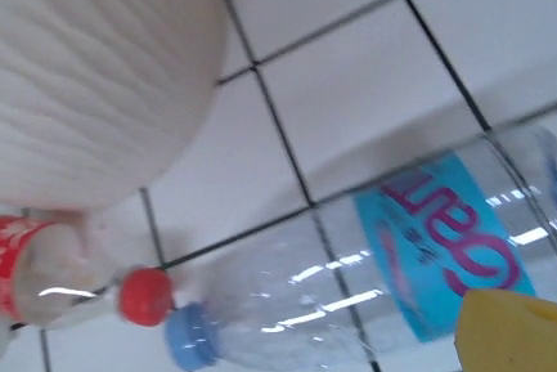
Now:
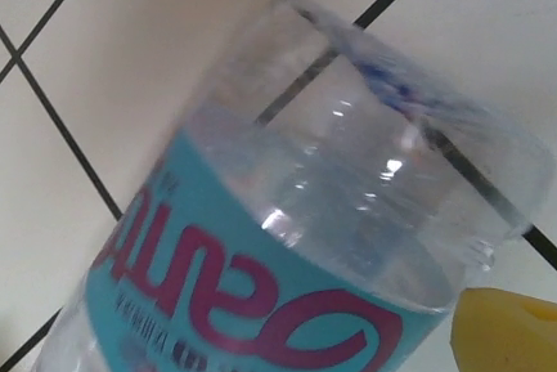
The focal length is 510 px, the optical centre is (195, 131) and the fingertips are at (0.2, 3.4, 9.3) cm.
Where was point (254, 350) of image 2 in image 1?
[447, 246]
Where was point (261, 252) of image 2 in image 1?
[477, 208]
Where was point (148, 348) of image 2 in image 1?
[391, 222]
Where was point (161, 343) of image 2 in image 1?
[399, 222]
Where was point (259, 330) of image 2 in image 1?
[455, 238]
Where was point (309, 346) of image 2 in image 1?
[473, 258]
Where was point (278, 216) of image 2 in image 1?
[495, 200]
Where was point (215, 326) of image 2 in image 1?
[434, 226]
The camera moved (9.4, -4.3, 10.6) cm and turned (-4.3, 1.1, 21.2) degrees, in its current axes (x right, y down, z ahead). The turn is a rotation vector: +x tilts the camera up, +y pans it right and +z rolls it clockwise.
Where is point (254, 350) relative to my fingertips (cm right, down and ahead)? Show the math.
In image 1: (447, 246)
Lens distortion: small
Corrected for the turn = (447, 246) rotated by (4.3, -1.1, -21.2) degrees = (451, 111)
Disparity in y = 111 - 350 = -239 px
Pixels from centre = 111 - 131 = -20 px
Depth = (focal length · move down - pixels from centre · move ahead) / disparity = (510 · (-4.3) - (-20) · 10.6) / (-239) = (-2193 - (-212)) / (-239) = -1981 / (-239) = 8.3 cm
Right of the camera = (x - centre x) · depth / focal length = (254 - 195) · 8.3 / 510 = 1.0 cm
Down from the camera = (y - centre y) · depth / focal length = (350 - 131) · 8.3 / 510 = 3.6 cm
From the fingertips = (right, down, depth) - fingertips = (1.0, 3.6, 8.3) - (0.2, 3.4, 9.3) = (0.8, 0.2, -1.0) cm
Between the fingers? yes
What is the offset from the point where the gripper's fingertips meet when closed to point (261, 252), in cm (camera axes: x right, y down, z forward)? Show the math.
In image 1: (477, 208)
Lens distortion: small
Corrected for the turn = (477, 208) rotated by (4.3, -1.1, -21.2) degrees = (466, 66)
Disparity in x = 466 - 261 = 205 px
Pixels from centre = 466 - 195 = 271 px
Depth = (focal length · move right - pixels from centre · move ahead) / disparity = (510 · 9.4 - 271 · 10.6) / 205 = (4794 - 2872.6) / 205 = 1921.4 / 205 = 9.4 cm
Right of the camera = (x - centre x) · depth / focal length = (261 - 195) · 9.4 / 510 = 1.2 cm
Down from the camera = (y - centre y) · depth / focal length = (252 - 131) · 9.4 / 510 = 2.2 cm
From the fingertips = (right, down, depth) - fingertips = (1.2, 2.2, 9.4) - (0.2, 3.4, 9.3) = (1.0, -1.2, 0.1) cm
Between the fingers? maybe
